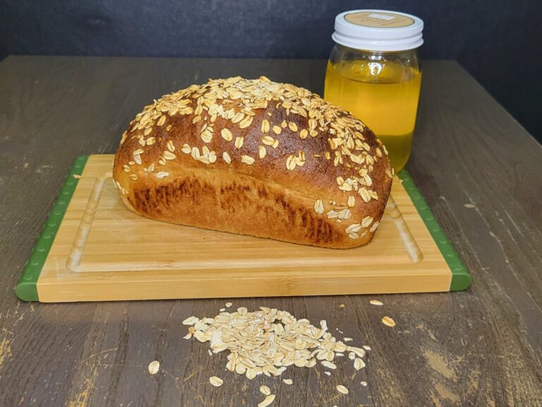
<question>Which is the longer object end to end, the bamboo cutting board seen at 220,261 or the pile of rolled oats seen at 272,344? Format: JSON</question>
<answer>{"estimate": "bamboo cutting board"}</answer>
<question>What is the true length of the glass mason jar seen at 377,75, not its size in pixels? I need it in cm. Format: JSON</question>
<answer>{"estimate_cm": 14.1}</answer>
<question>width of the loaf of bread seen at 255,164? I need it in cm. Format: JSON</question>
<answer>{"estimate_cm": 12.1}</answer>
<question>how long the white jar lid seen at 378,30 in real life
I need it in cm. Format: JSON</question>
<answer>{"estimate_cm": 7.1}</answer>
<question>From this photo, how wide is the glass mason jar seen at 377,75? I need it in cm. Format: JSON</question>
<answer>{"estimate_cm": 8.2}</answer>
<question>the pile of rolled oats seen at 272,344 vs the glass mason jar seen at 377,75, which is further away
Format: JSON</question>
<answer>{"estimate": "glass mason jar"}</answer>
